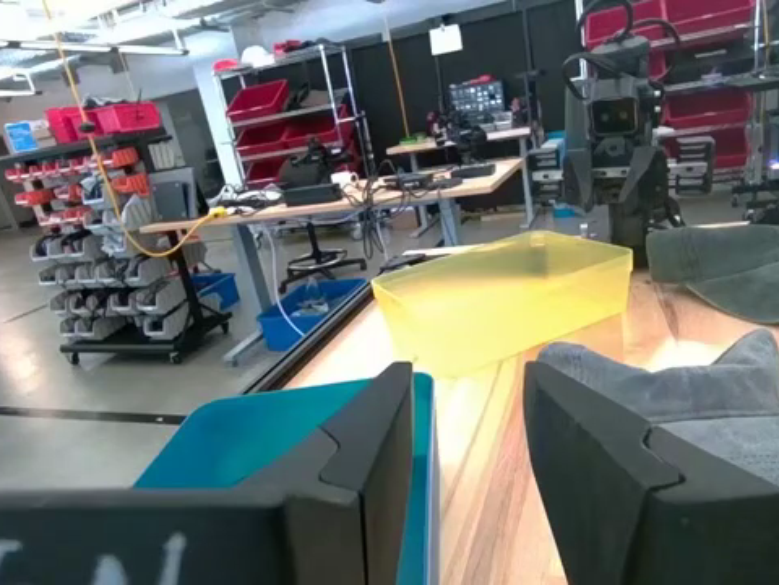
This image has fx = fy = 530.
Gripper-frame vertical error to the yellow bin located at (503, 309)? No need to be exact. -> 13 cm down
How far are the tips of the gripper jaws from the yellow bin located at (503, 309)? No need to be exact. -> around 42 cm
